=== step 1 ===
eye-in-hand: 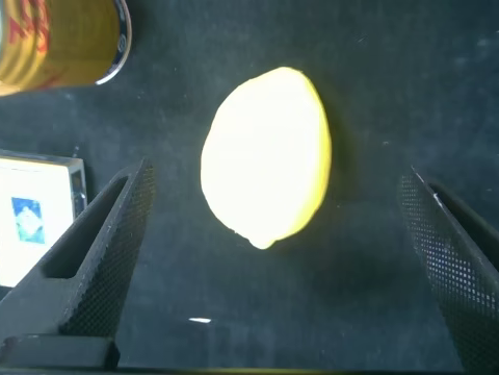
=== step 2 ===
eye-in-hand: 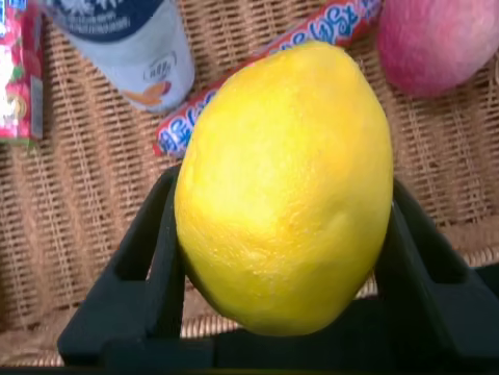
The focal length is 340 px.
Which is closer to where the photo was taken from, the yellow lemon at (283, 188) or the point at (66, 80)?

the yellow lemon at (283, 188)

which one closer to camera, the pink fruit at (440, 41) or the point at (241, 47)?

the pink fruit at (440, 41)

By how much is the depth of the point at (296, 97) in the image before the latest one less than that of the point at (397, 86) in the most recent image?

6.4 cm

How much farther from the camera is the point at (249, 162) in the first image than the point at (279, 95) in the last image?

7.3 cm

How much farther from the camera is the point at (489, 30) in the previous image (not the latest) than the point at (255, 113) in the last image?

7.8 cm

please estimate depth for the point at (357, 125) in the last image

8.5 cm

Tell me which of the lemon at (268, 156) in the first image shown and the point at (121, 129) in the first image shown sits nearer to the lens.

the lemon at (268, 156) in the first image shown

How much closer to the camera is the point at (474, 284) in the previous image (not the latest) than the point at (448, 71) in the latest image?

10.4 cm

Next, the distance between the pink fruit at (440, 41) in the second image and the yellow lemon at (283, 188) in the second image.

15.7 cm

